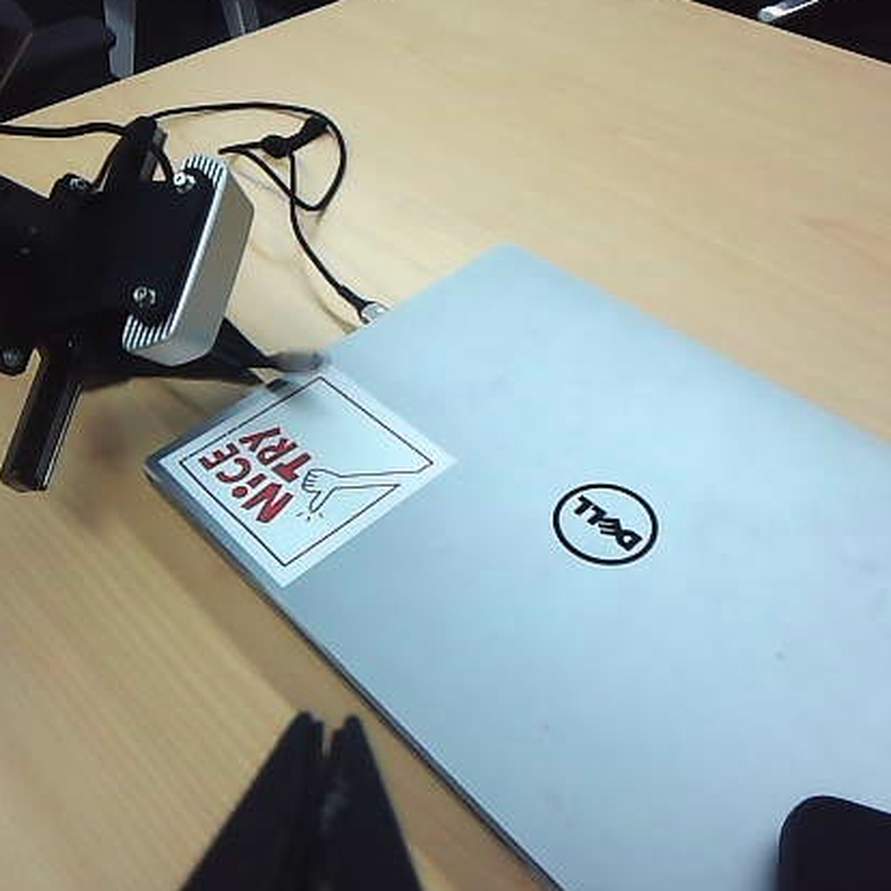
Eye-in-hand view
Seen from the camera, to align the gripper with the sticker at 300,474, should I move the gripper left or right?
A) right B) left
B) left
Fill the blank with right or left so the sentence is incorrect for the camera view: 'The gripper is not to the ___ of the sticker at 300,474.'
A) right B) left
A) right
